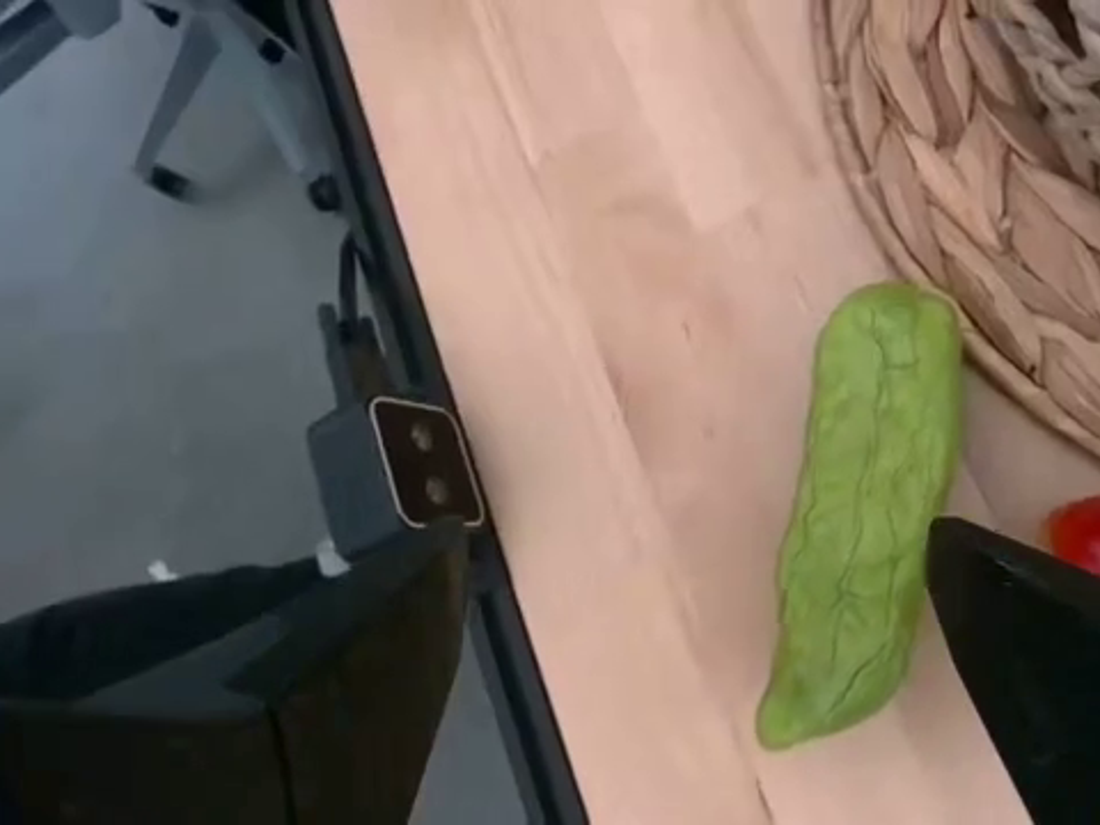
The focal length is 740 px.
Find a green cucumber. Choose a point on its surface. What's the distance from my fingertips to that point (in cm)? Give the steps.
Where the fingertips would meet: pixel (712, 542), depth ≈ 10.9 cm
Green cucumber: pixel (878, 470), depth ≈ 18.9 cm
Forward = object depth - fingertip depth = 18.9 - 10.9 = 8.0 cm
Right of the fingertips ≈ 5.0 cm
Down from the fingertips ≈ -0.5 cm
Total distance = √(forward² + right² + down²) = √(8.0² + 5.0² + (-0.5)²) = 9.4 cm
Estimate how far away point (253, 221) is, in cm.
135.9
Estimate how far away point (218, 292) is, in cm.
136.1
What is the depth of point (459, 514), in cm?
23.6
